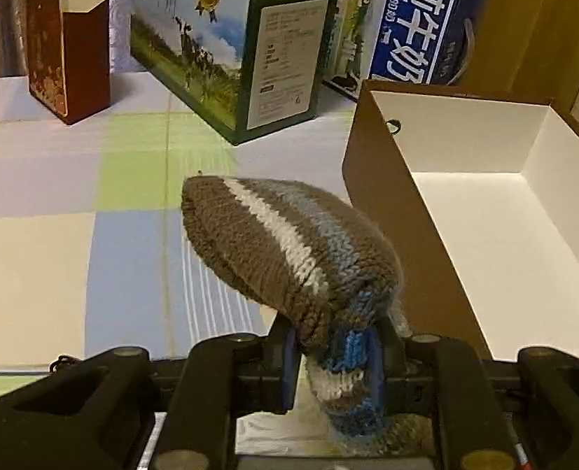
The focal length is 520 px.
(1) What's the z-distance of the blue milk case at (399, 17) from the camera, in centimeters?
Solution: 57.7
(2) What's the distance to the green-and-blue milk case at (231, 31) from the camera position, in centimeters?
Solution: 50.2
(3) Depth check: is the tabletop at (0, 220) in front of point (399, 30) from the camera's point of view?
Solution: Yes.
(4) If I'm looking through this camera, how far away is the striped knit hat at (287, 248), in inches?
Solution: 4.5
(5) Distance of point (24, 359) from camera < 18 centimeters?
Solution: No.
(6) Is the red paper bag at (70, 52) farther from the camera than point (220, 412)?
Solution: Yes.
